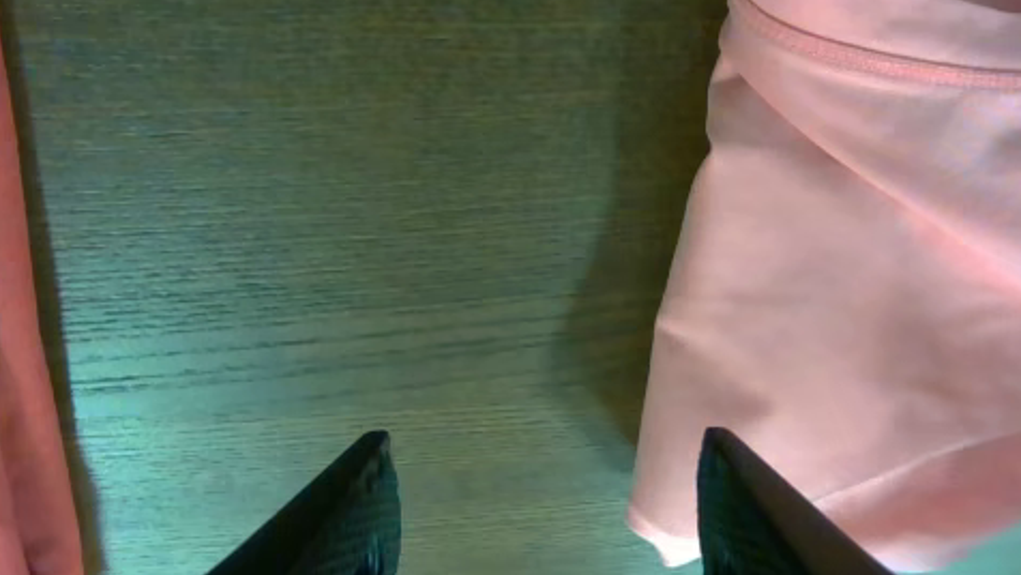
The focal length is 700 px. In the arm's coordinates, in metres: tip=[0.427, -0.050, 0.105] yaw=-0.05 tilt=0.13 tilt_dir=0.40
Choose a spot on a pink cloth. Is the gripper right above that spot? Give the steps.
Pink cloth: pixel (949, 318)
Where the gripper would land: (506, 184)
Gap right in the picture ~ 0.109 m
Gap up in the picture ~ -0.023 m
Picture right, in the arm's axes = (cos(yaw), sin(yaw)) = (cos(-0.05), sin(-0.05)) = (0.999, -0.050)
Picture up, in the arm's axes = (-sin(yaw), cos(yaw)) = (0.050, 0.999)
Move = gap right * picture right + gap up * picture up = 0.109 * (0.999, -0.050) + (-0.023) * (0.050, 0.999) = (0.108, -0.028) m
New position = tip + move = (0.427, -0.050) + (0.108, -0.028) = (0.535, -0.078) m
Distance to move = sqrt(0.108**2 + (-0.028)**2) = 0.112 m
Lined up (within 0.02 m)? 0.112 >= 0.02, so no
